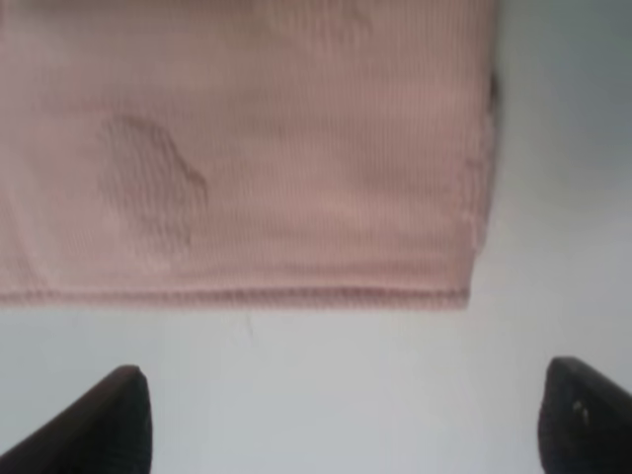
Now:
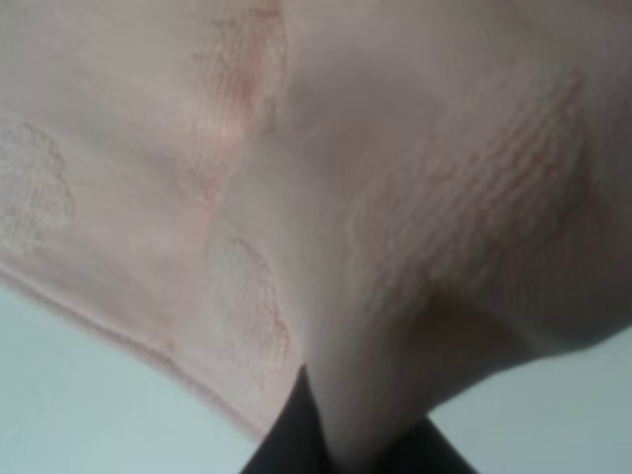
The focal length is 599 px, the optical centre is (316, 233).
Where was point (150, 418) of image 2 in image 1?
[127, 306]
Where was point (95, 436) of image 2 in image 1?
[86, 345]
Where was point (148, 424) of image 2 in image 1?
[129, 313]
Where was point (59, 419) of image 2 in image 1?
[45, 341]
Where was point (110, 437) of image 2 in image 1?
[100, 341]
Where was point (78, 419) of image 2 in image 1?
[62, 334]
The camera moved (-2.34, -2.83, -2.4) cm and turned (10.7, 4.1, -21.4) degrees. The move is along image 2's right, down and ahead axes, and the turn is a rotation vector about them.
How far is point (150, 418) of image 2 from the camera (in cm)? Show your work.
Match in image 1: (127, 306)
Lens distortion: small
With the camera's turn undone = (127, 306) rotated by (-10.7, -4.1, 21.4) degrees = (37, 336)
Shift in x = 37 − 150 = -113 px
Pixels from centre = 37 − 316 = -279 px
Depth = (focal length × move right − pixels from centre × move ahead) / shift = (599 × (-2.34) − (-279) × (-2.4)) / (-113) = (-1401.66 − 669.6) / (-113) = -2071.26 / (-113) = 18.3 cm
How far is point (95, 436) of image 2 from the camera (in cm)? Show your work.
Match in image 1: (86, 345)
Lens distortion: small
With the camera's turn undone = (86, 345) rotated by (-10.7, -4.1, 21.4) degrees = (-23, 360)
Shift in x = -23 − 95 = -118 px
Pixels from centre = -23 − 316 = -339 px
Depth = (focal length × move right − pixels from centre × move ahead) / shift = (599 × (-2.34) − (-339) × (-2.4)) / (-118) = (-1401.66 − 813.6) / (-118) = -2215.26 / (-118) = 18.8 cm
